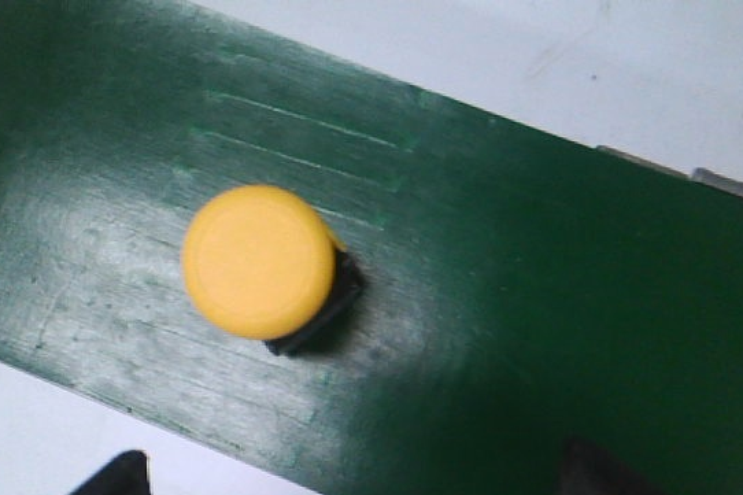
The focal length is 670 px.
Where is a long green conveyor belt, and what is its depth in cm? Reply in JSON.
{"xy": [564, 288], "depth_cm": 23.2}
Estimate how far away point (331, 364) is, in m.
0.234
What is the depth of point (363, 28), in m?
0.319
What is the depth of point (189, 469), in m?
0.305
